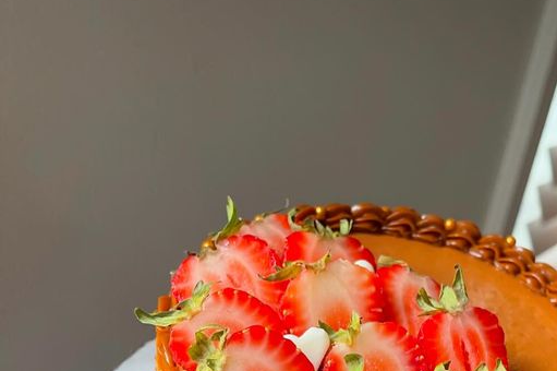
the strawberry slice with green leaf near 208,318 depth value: 16.9 inches.
